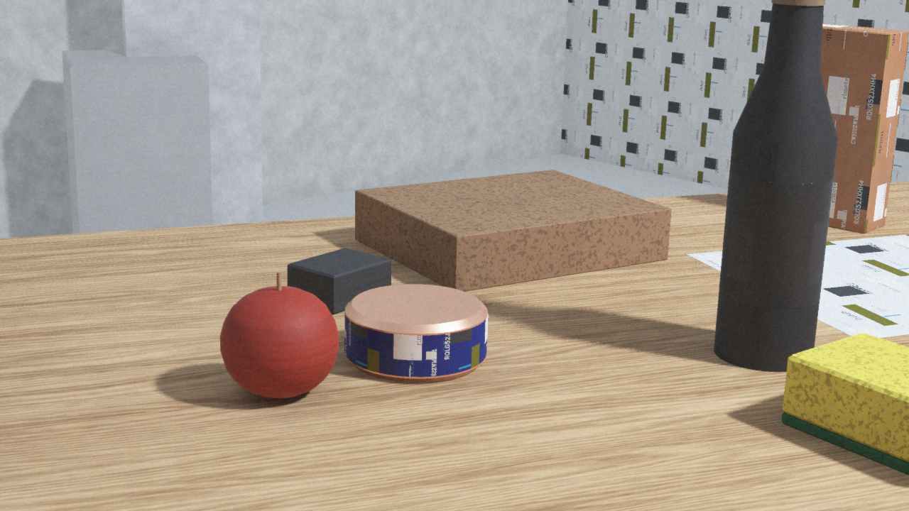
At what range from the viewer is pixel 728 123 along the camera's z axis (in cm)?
469.3

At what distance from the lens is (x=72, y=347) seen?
29.68 inches

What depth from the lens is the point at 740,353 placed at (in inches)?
29.54

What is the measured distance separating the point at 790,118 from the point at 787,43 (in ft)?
0.139

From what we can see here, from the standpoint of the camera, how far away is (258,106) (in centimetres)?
345.2

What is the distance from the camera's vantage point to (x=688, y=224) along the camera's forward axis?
108.5 cm

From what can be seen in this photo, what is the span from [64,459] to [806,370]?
0.378m

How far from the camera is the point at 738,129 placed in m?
0.731

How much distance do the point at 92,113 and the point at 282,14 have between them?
1174 millimetres

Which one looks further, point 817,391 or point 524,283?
point 524,283

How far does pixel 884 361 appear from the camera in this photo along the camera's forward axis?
65.5cm

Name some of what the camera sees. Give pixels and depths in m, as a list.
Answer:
- box (510, 228): 0.892 m
- bottle (778, 200): 0.718 m

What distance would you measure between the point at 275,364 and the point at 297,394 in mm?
29

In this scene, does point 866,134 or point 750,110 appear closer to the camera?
point 750,110

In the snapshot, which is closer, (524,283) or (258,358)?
(258,358)

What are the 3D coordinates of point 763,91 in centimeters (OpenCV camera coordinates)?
(17.8, -9.5, 71.9)

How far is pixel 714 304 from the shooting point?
0.870m

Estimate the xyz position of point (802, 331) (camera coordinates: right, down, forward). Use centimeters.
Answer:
(20.7, 4.5, 74.3)
